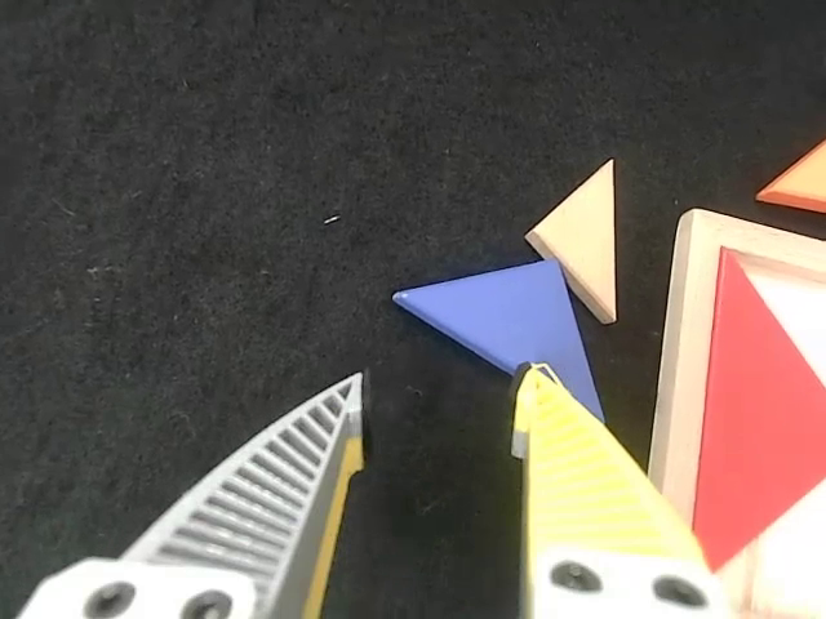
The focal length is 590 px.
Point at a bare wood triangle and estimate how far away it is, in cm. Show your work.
Pixel: (582, 241)
Edges: (528, 242), (615, 241)
Apparent size = sqrt((615 - 528)^2 + (242 - 241)^2) = 87 px
Physical size: about 2.5 cm
Depth = focal length * physical size / apparent size = 590 * 2.5 / 87 = 17.0 cm
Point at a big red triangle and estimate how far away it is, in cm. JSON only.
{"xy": [760, 400], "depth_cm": 16.6}
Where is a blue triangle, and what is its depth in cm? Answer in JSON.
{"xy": [509, 317], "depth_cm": 16.0}
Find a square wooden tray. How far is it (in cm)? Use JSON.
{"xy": [678, 348], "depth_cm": 16.9}
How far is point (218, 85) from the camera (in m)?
0.17
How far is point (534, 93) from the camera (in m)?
0.18
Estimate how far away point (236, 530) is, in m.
0.09
